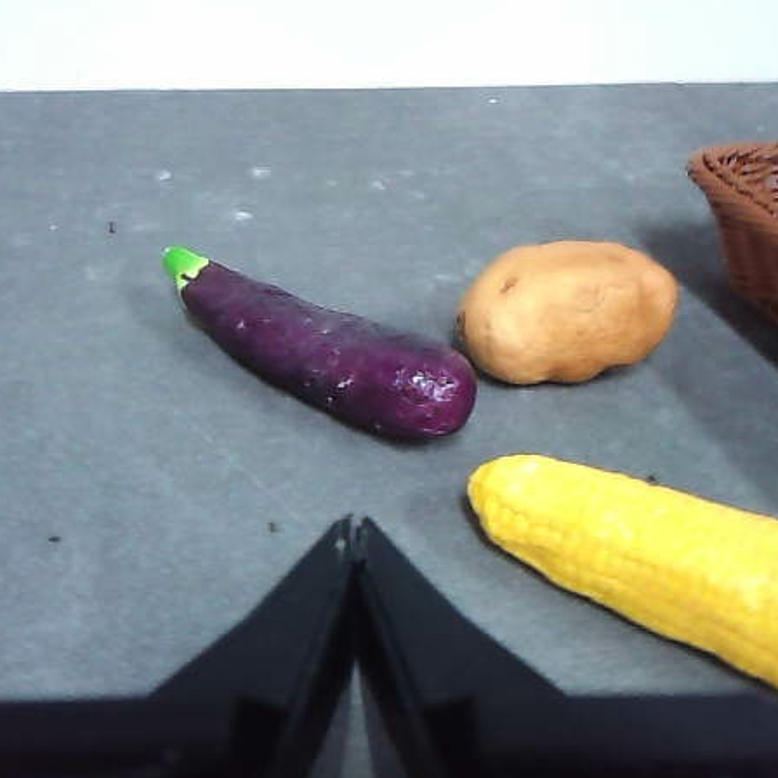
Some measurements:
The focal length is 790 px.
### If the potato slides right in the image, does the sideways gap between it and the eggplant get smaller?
No.

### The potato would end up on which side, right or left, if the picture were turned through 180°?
Left.

